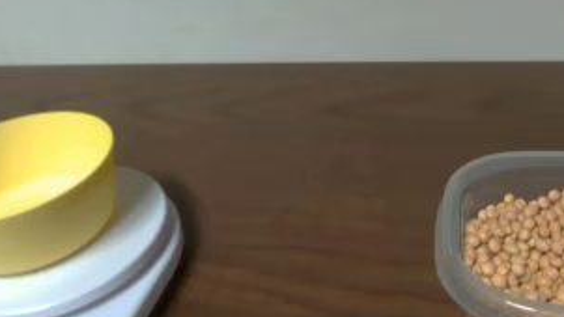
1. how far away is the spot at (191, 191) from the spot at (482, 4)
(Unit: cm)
31.3 centimetres
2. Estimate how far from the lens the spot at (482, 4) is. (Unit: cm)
54.7 centimetres
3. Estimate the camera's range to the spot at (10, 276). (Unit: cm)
31.8 centimetres
